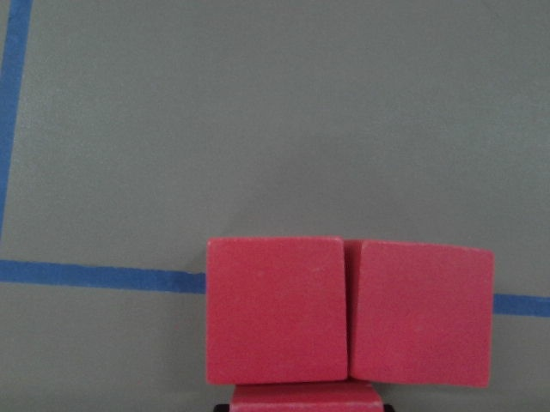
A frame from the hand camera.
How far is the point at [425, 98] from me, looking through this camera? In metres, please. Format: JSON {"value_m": 0.206}
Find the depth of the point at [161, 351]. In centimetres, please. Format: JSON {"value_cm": 18.3}
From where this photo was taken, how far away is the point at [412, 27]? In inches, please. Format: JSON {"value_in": 8.2}
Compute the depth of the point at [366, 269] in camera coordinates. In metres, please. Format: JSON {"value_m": 0.147}
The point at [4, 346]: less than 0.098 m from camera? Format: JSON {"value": false}
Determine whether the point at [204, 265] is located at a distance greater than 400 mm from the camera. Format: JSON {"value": false}
